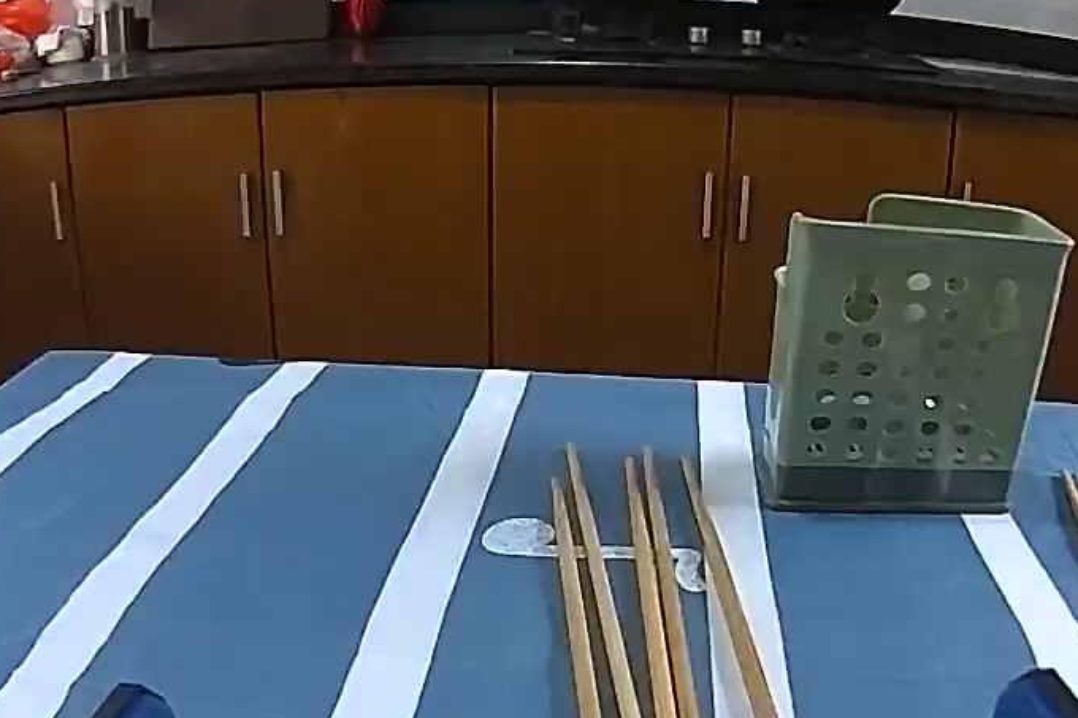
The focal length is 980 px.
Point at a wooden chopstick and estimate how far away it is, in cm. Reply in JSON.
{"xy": [717, 561], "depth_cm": 41.9}
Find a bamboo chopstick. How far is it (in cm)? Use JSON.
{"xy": [568, 547], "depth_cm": 42.5}
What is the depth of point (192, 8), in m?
1.888
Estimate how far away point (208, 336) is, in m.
1.657
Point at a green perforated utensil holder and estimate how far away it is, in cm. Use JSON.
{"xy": [910, 317], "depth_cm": 42.7}
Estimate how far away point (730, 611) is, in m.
0.385
